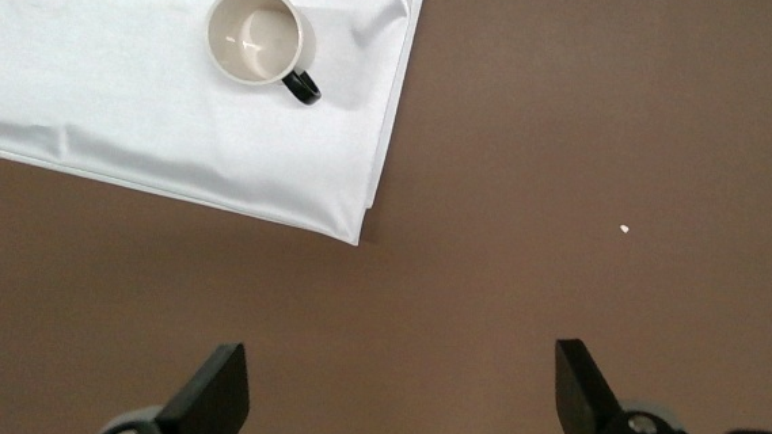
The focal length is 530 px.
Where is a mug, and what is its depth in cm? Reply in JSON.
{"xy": [261, 40], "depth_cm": 57.5}
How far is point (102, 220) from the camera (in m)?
0.595
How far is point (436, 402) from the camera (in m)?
0.626
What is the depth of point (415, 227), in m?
0.604
